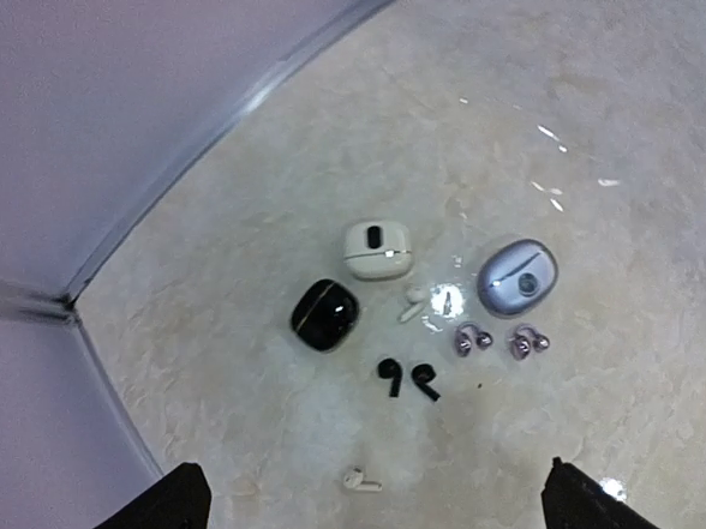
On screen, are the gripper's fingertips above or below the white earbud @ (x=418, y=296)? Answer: below
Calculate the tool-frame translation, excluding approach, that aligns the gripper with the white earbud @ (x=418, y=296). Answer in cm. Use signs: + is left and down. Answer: [-3.3, 5.5]
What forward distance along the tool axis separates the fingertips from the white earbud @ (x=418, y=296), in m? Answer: 0.218
